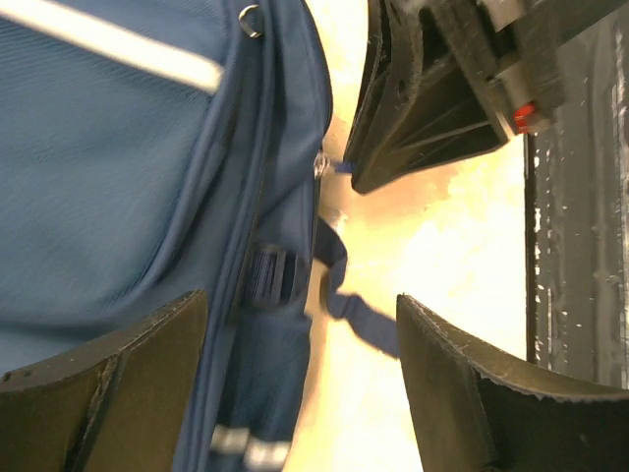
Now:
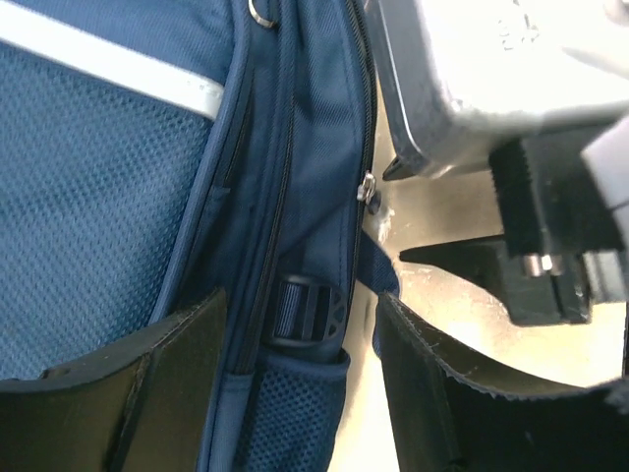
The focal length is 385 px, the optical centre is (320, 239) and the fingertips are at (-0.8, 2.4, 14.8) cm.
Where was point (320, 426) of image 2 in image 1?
[289, 378]
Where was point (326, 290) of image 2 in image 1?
[291, 257]
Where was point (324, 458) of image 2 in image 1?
[291, 410]
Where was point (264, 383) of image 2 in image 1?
[244, 340]
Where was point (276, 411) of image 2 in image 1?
[253, 367]
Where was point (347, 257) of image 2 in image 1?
[308, 228]
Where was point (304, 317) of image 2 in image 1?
[273, 281]
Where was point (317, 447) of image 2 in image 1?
[288, 399]
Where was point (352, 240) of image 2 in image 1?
[311, 213]
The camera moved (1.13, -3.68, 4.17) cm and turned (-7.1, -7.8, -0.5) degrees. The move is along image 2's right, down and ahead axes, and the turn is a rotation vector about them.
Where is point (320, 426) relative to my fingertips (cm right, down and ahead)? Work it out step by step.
Same point in image 1: (289, 378)
Lens distortion: small
With the camera's turn undone = (289, 378) rotated by (7.1, 7.8, 0.5) degrees = (341, 326)
Disparity in y = 326 − 426 = -100 px
Pixels from centre = 326 − 239 = 87 px
Depth = (focal length × move down − pixels from centre × move ahead) / disparity = (385 × (-3.68) − 87 × 4.17) / (-100) = (-1416.8 − 362.79) / (-100) = -1779.59 / (-100) = 17.8 cm
Right of the camera = (x − centre x) × depth / focal length = (320 − 320) × 17.8 / 385 = 0.0 cm
Down from the camera = (y − centre y) × depth / focal length = (426 − 239) × 17.8 / 385 = 8.6 cm
Offset = (right, down, depth) − fingertips = (0.0, 8.6, 17.8) − (-0.8, 2.4, 14.8) = (0.8, 6.2, 3.0) cm
Between the fingers? no
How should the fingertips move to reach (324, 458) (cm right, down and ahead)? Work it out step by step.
Same point in image 1: (291, 410)
Lens distortion: small
With the camera's turn undone = (291, 410) rotated by (7.1, 7.8, 0.5) degrees = (342, 355)
Disparity in y = 355 − 458 = -103 px
Pixels from centre = 355 − 239 = 116 px
Depth = (focal length × move down − pixels from centre × move ahead) / disparity = (385 × (-3.68) − 116 × 4.17) / (-103) = (-1416.8 − 483.72) / (-103) = -1900.52 / (-103) = 18.5 cm
Right of the camera = (x − centre x) × depth / focal length = (324 − 320) × 18.5 / 385 = 0.2 cm
Down from the camera = (y − centre y) × depth / focal length = (458 − 239) × 18.5 / 385 = 10.5 cm
Offset = (right, down, depth) − fingertips = (0.2, 10.5, 18.5) − (-0.8, 2.4, 14.8) = (1.0, 8.1, 3.7) cm
Between the fingers? no
